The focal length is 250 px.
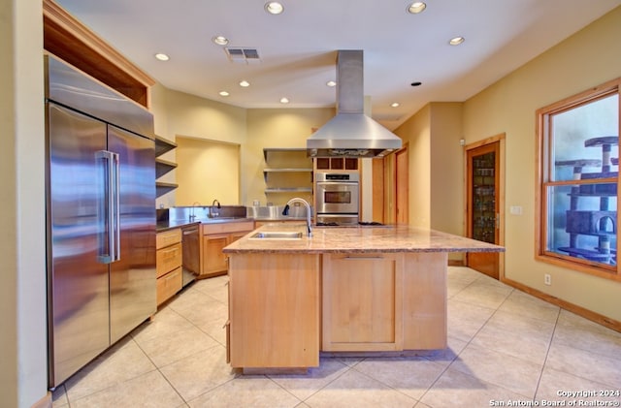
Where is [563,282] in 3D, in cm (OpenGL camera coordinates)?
(275, -86, -278)

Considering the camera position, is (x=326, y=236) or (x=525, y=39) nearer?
(x=326, y=236)

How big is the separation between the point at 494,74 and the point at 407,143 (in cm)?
218

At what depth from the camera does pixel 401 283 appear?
6.00 feet

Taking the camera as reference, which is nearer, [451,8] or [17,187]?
[17,187]

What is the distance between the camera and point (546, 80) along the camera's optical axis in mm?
2951

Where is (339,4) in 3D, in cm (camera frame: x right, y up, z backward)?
(24, 170, -216)

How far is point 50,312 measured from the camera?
1.53 meters

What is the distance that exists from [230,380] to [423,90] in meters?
4.41

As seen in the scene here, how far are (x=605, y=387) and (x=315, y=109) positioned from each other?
14.9ft

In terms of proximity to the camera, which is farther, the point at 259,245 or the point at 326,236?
the point at 326,236

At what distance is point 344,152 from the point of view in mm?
2893

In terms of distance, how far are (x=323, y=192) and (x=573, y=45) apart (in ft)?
10.8

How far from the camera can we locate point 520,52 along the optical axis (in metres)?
2.95

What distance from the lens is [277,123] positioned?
465 cm

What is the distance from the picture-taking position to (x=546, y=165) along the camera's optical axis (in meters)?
3.06

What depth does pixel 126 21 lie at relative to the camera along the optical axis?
2379 millimetres

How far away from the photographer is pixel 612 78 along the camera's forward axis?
232 cm

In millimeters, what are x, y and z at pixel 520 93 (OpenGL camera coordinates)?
(2733, 1439, -3314)

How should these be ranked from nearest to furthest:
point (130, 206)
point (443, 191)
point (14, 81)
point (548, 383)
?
point (14, 81)
point (548, 383)
point (130, 206)
point (443, 191)

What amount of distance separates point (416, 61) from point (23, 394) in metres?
4.31

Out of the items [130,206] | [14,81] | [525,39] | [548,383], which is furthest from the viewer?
[525,39]

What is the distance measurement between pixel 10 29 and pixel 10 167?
72 centimetres
